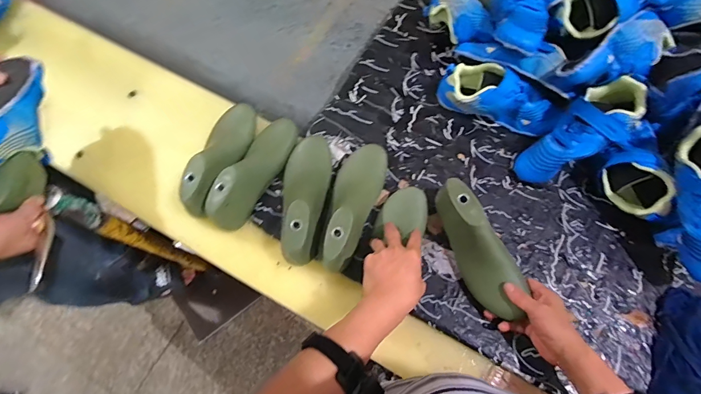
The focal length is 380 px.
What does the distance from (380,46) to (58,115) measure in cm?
61.5

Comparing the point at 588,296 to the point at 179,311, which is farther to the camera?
the point at 179,311

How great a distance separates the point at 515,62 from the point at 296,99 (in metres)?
0.421

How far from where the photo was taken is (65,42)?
29.80 inches

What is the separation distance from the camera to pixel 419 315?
57.4cm

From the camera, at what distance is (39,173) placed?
595 millimetres

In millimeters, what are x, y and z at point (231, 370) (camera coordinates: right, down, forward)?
(-375, 545, 1195)

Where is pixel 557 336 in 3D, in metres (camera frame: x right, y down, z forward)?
(0.264, 0.178, 0.485)

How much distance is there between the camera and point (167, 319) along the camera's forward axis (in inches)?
49.17

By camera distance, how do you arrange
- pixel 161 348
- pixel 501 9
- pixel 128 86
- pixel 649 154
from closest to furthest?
pixel 649 154, pixel 501 9, pixel 128 86, pixel 161 348

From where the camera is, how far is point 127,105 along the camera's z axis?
730 millimetres

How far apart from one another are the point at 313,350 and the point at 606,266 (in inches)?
19.02

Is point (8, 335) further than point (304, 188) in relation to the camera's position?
Yes

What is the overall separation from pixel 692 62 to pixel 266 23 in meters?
0.781

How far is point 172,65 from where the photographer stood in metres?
0.811

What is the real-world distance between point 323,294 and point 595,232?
447mm

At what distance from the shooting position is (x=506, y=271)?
54.8 cm

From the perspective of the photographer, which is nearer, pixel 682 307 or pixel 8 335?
pixel 682 307

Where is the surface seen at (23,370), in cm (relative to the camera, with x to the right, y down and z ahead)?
(-100.1, 53.2, 116.3)

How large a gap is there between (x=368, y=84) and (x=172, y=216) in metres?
0.418

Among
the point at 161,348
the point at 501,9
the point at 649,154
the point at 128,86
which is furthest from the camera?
the point at 161,348

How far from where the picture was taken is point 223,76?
81.8cm

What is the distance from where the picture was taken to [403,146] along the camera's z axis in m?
0.670
